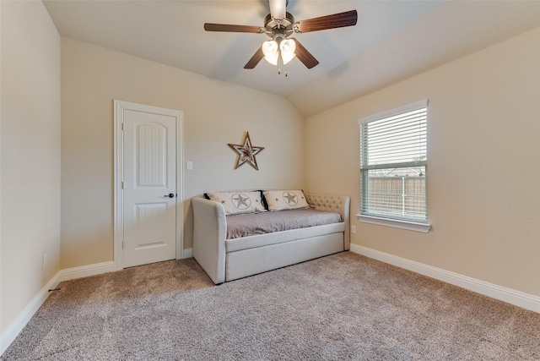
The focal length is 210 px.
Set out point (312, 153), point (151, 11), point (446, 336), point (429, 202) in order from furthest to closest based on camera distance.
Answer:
point (312, 153), point (429, 202), point (151, 11), point (446, 336)

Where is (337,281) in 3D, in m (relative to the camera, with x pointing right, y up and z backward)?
(0.73, -1.09, -2.32)

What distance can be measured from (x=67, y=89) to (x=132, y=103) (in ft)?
1.98

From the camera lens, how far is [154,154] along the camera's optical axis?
2816mm

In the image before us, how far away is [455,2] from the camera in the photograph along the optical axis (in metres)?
1.82

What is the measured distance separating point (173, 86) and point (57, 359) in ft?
9.55

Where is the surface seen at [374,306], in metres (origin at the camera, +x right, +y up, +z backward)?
(0.90, -1.08, -1.84)

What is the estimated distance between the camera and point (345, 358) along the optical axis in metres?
1.30

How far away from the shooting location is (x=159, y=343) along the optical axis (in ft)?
4.64

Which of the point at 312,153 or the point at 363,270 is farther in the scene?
the point at 312,153

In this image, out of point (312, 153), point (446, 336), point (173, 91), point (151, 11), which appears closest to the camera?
point (446, 336)

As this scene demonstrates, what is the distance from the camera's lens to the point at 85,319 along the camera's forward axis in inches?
65.1

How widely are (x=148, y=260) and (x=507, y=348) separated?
11.2 ft

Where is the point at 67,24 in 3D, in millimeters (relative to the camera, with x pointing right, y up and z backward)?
(-2058, 1575, -2166)

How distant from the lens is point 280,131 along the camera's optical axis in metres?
4.00

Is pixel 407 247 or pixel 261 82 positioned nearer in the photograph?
pixel 407 247

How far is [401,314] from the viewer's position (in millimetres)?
1718

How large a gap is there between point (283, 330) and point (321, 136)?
314cm

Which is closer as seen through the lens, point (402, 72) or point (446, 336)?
point (446, 336)

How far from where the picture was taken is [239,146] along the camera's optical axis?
3.49 meters

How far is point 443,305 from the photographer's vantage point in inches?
72.7

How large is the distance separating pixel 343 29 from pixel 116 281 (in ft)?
11.8

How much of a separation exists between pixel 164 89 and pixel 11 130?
1735mm
